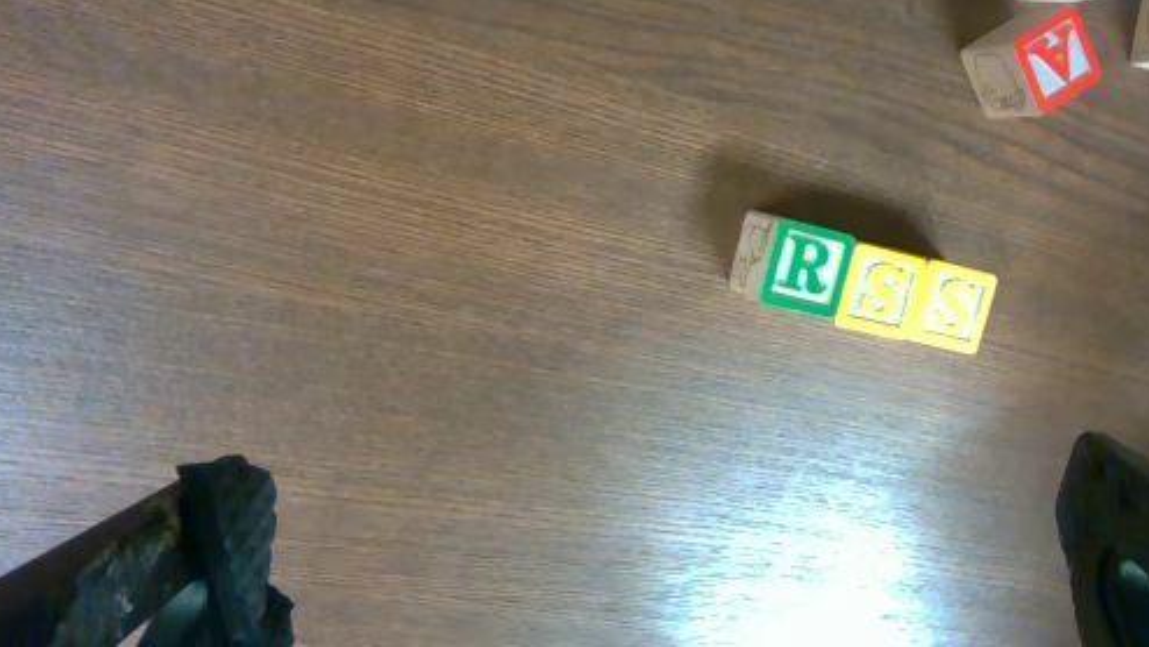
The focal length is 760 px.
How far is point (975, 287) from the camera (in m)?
0.278
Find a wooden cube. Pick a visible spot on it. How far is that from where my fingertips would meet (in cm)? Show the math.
Where the fingertips would meet: at (634, 497), depth ≈ 9.5 cm
Wooden cube: at (1031, 64), depth ≈ 27.3 cm
Forward = object depth - fingertip depth = 27.3 - 9.5 = 17.8 cm
Right of the fingertips ≈ 14.2 cm
Down from the fingertips ≈ -9.4 cm
Straight-line distance = sqrt(forward^2 + right^2 + down^2) = sqrt(17.8^2 + 14.2^2 + (-9.4)^2) = 24.6 cm
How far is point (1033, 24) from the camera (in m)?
0.276
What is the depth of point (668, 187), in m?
0.278
